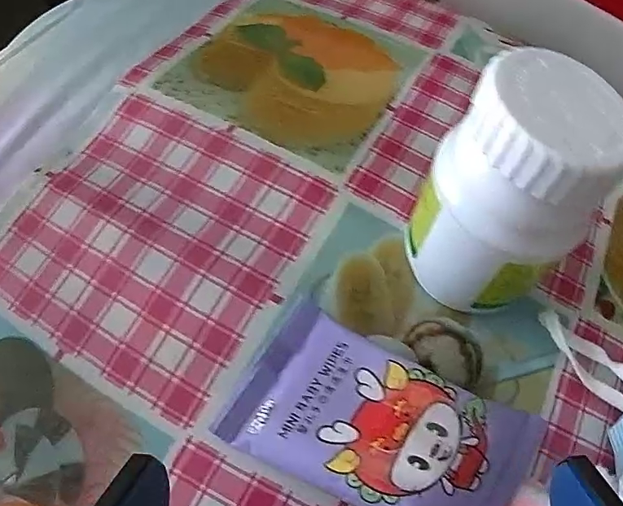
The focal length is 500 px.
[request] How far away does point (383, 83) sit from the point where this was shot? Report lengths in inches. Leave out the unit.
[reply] 10.3
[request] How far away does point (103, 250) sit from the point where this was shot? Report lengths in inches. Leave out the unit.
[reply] 7.9
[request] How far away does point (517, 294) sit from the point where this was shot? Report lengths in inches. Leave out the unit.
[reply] 7.0
